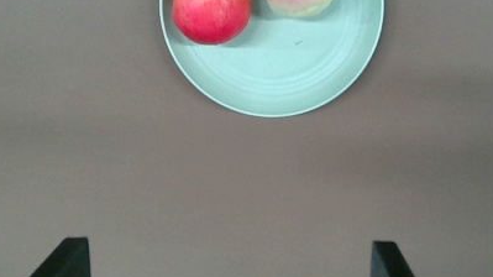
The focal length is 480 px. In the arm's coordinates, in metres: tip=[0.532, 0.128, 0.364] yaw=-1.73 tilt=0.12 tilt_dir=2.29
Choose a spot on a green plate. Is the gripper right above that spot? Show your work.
Green plate: pixel (286, 66)
Where the gripper would land: (278, 63)
Offset right in the picture: about 0.008 m
Offset up in the picture: about -0.003 m
Picture right, in the arm's axes = (cos(yaw), sin(yaw)) = (cos(-1.73), sin(-1.73)) = (-0.159, -0.987)
Picture up, in the arm's axes = (-sin(yaw), cos(yaw)) = (0.987, -0.159)
Move = offset right * picture right + offset up * picture up = 0.008 * (-0.159, -0.987) + (-0.003) * (0.987, -0.159) = (-0.004, -0.007) m
New position = tip + move = (0.532, 0.128) + (-0.004, -0.007) = (0.528, 0.121) m
Length of the move = sqrt((-0.004)^2 + (-0.007)^2) = 0.008 m
Lined up (within 0.02 m)? 0.008 < 0.02, so yes
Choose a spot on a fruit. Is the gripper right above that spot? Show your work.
Fruit: pixel (211, 0)
Where the gripper would land: (278, 63)
Offset right in the picture: about -0.056 m
Offset up in the picture: about 0.071 m
Picture right, in the arm's axes = (cos(yaw), sin(yaw)) = (cos(-1.73), sin(-1.73)) = (-0.159, -0.987)
Picture up, in the arm's axes = (-sin(yaw), cos(yaw)) = (0.987, -0.159)
Move = offset right * picture right + offset up * picture up = -0.056 * (-0.159, -0.987) + 0.071 * (0.987, -0.159) = (0.079, 0.044) m
New position = tip + move = (0.532, 0.128) + (0.079, 0.044) = (0.611, 0.172) m
Length of the move = sqrt(0.079^2 + 0.044^2) = 0.090 m
Lined up (within 0.02 m)? 0.090 >= 0.02, so no
